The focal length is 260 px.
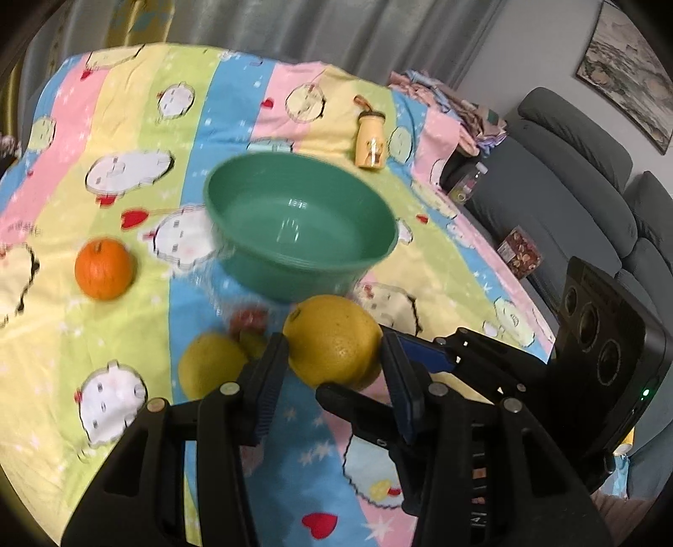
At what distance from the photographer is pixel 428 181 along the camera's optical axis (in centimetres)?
74.5

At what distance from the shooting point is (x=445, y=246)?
0.462 metres

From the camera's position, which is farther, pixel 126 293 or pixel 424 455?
pixel 126 293

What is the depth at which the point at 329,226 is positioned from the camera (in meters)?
0.350

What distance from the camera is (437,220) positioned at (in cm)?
53.9

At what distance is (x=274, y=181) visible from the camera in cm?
31.5

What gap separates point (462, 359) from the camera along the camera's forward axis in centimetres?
13.9

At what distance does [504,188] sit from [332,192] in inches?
25.21

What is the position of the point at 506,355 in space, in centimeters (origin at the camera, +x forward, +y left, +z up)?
(13.9, -11.2, -5.3)

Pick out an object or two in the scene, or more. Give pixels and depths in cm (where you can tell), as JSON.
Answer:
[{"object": "small yellow bottle", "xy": [370, 143], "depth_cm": 51.6}, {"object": "patterned bedspread", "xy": [126, 126]}, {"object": "orange", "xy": [103, 269]}, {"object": "green basin", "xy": [303, 227], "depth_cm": 33.7}]

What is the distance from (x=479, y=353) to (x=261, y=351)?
154mm

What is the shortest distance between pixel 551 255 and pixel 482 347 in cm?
68.5

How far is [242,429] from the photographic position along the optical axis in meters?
0.063

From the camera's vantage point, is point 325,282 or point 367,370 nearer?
point 367,370

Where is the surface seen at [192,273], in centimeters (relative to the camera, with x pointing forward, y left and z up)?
(23.2, 14.7, 0.2)

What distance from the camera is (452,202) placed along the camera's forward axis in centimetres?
73.8

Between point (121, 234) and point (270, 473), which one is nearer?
point (270, 473)

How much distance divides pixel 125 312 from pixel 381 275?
29.8 cm
